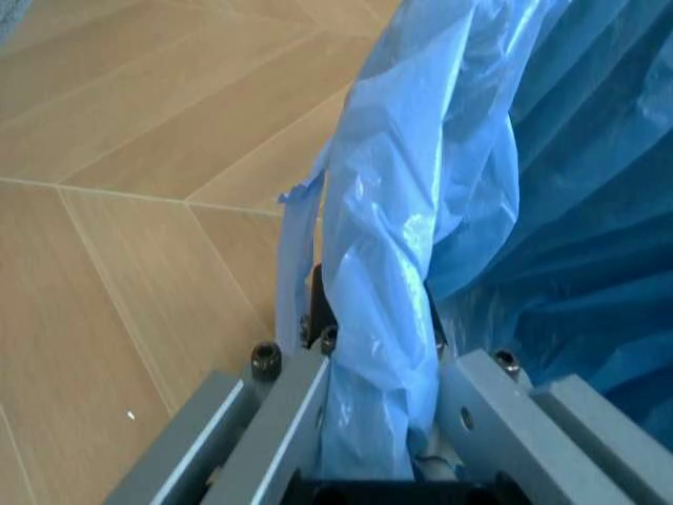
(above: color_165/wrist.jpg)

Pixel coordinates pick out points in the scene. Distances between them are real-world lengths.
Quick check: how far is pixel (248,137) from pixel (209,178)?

9.1 cm

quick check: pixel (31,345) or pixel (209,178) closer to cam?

pixel (31,345)

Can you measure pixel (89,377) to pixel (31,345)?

8.4 cm

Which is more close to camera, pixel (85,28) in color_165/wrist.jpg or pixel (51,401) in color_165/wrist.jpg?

pixel (51,401) in color_165/wrist.jpg

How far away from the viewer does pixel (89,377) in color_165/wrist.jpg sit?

41.8 cm

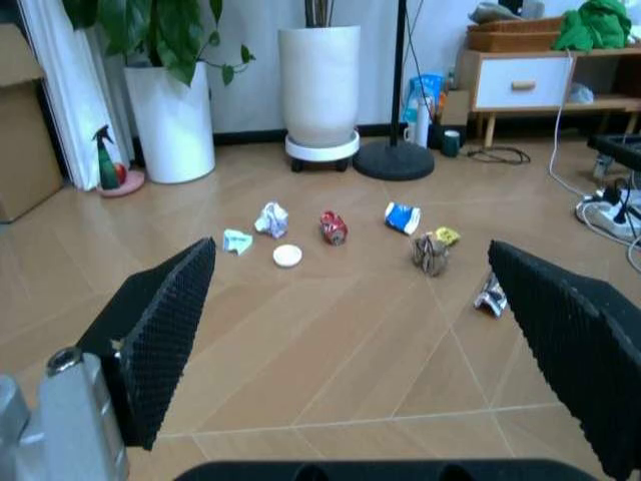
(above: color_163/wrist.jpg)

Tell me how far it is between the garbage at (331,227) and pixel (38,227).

118.2 cm

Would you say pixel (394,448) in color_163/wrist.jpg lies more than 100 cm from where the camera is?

no

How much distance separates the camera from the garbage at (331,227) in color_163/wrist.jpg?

111.1 cm

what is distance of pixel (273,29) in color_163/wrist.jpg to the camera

184.0 cm

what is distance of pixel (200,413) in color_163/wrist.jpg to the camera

66.0 cm

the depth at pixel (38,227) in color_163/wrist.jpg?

128.1 cm

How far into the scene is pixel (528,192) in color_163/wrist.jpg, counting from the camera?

137.8 cm

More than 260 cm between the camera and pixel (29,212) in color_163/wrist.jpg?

no

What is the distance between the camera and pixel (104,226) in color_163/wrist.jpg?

127.6 cm

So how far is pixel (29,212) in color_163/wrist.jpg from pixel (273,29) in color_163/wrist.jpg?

137.3 cm

